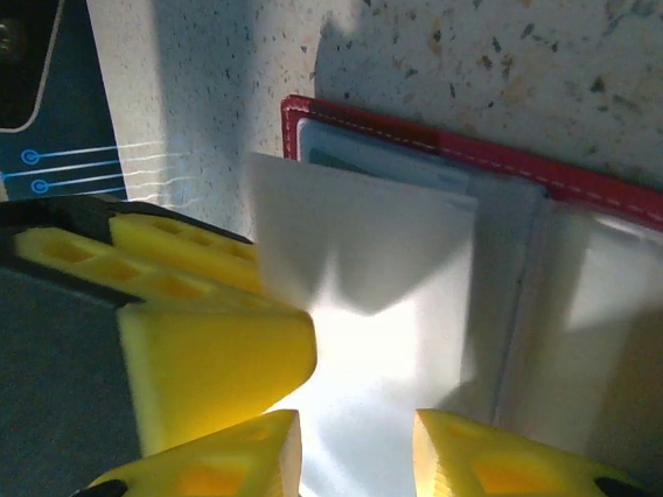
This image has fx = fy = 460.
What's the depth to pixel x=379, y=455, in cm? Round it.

12 cm

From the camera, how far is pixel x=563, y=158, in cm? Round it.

7 cm

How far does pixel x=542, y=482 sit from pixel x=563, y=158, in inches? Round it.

2 in

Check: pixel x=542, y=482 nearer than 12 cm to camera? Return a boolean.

true

